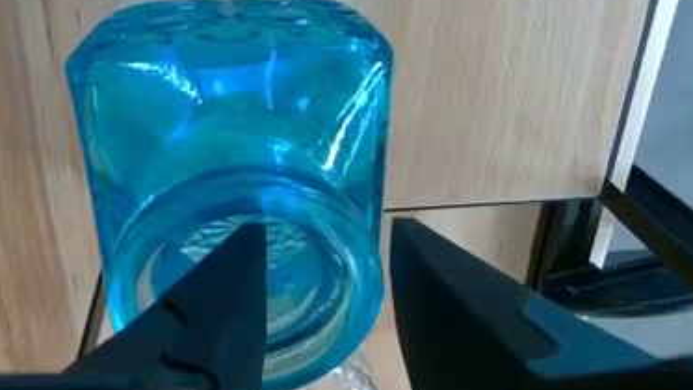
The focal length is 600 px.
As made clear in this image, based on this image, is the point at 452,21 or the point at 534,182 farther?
the point at 534,182

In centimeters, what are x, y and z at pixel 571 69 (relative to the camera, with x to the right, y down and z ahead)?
(8.5, -4.8, 23.9)

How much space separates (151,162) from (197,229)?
1.7 cm

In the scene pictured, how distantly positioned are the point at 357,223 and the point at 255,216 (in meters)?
0.02

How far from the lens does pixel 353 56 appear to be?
12.3 cm

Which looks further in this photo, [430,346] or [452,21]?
[452,21]

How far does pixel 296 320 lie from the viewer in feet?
0.42

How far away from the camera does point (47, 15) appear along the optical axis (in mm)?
228

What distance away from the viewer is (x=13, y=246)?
277 mm

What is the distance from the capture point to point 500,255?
0.34 metres

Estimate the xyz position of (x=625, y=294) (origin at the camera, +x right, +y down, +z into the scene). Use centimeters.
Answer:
(13.5, 4.8, 31.8)

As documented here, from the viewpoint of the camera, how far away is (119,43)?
114 millimetres

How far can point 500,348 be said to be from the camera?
67mm

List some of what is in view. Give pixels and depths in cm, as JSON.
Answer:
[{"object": "blue vase", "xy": [229, 188], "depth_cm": 11.7}]

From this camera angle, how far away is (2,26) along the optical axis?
226 millimetres

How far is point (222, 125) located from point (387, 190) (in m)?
0.14

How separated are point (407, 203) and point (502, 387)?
0.19 meters

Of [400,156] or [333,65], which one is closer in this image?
[333,65]
